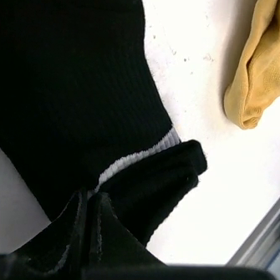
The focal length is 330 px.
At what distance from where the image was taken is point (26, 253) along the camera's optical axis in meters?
0.075

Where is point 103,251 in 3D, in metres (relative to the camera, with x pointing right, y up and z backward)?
(-0.009, -0.027, -0.079)

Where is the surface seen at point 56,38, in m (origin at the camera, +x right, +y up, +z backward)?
(-0.030, 0.036, -0.115)

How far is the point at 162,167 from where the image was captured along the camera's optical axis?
165 millimetres

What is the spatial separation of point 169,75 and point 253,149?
12.6 cm

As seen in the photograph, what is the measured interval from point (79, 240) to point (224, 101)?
0.506 feet

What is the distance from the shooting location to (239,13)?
0.660 ft

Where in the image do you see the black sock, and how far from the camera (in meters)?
[33,66], 0.112 meters

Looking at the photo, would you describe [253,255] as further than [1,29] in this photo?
Yes

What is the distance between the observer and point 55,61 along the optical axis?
4.61 inches

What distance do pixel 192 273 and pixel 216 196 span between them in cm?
22.3

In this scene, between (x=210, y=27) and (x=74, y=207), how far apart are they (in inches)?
5.00

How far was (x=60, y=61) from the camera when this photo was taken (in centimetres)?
11.9

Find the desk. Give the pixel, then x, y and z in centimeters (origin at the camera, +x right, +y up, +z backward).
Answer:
(199,24), at (3.1, 6.1, -17.9)

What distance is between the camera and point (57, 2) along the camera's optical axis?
4.39 inches

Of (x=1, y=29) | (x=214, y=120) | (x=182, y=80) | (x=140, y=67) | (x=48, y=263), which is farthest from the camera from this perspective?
(x=214, y=120)

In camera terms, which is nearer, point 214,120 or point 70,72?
point 70,72

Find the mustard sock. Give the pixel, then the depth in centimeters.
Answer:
(275,32), 19.6 centimeters

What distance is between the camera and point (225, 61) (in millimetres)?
205

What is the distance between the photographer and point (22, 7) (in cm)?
10.3
